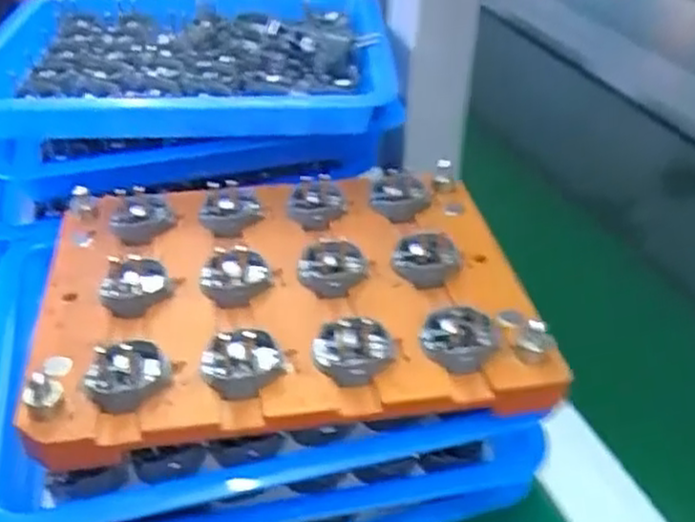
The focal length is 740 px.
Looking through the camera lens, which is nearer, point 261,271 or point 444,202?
point 261,271

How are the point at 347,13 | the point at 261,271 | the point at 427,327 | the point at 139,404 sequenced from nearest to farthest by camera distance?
the point at 139,404, the point at 427,327, the point at 261,271, the point at 347,13

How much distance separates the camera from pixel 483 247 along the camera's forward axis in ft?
1.05

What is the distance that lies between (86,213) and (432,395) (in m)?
0.18

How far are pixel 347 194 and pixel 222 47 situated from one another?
0.14m

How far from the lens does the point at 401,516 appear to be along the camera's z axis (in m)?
0.30

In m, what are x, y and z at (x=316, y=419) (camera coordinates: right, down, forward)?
(-0.010, 0.053, 0.248)

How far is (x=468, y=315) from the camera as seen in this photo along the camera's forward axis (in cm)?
27.5

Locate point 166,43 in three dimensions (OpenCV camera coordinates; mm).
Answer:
(-105, -126, 432)

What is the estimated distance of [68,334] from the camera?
27.3cm

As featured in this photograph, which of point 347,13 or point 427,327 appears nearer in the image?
point 427,327

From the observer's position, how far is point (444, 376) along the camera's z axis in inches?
10.15

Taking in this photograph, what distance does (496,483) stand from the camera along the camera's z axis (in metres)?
0.29

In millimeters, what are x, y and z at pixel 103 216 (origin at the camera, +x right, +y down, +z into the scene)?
(-110, -20, 333)

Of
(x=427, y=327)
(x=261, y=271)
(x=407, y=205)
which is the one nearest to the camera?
(x=427, y=327)

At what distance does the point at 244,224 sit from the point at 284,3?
8.14 inches

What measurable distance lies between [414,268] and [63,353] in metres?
0.14

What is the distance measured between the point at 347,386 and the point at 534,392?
6.4 cm

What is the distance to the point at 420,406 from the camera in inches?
9.96

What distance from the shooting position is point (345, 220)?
336mm

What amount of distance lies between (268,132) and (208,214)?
0.05 metres

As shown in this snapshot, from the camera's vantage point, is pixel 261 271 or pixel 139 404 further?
pixel 261 271

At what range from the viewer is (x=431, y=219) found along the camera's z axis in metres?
0.34
